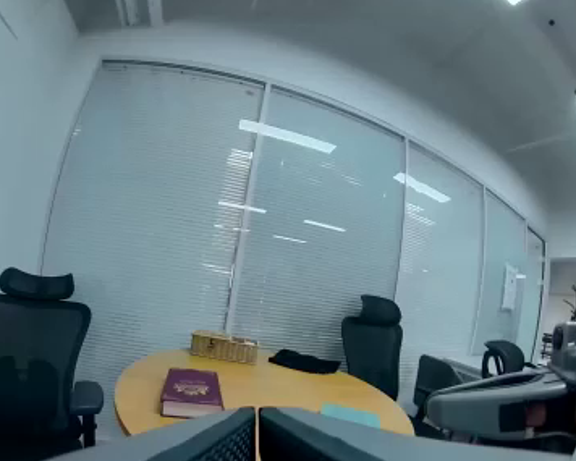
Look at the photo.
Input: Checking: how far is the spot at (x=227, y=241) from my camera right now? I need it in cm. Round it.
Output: It's about 125 cm away.
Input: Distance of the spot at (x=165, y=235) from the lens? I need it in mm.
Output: Depth: 1149 mm.
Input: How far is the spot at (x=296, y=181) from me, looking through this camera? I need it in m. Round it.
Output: Around 1.44 m.
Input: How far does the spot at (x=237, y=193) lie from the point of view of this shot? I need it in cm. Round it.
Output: Maybe 132 cm.
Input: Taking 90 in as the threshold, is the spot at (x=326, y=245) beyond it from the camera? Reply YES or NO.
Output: NO.
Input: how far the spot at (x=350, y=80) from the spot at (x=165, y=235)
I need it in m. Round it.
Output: approx 1.66 m
